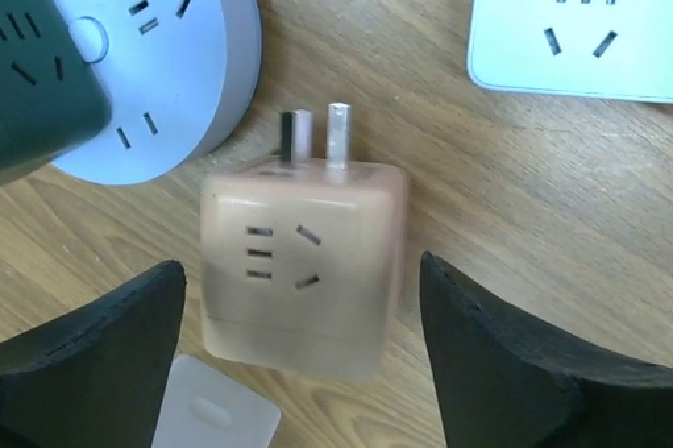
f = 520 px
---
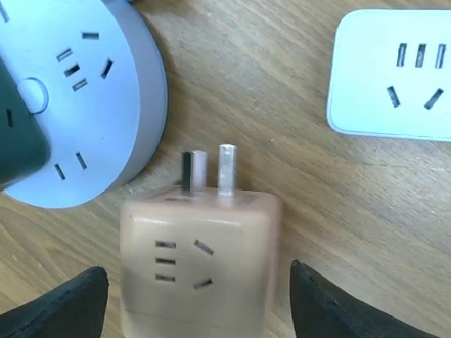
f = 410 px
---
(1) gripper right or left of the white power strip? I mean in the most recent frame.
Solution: left
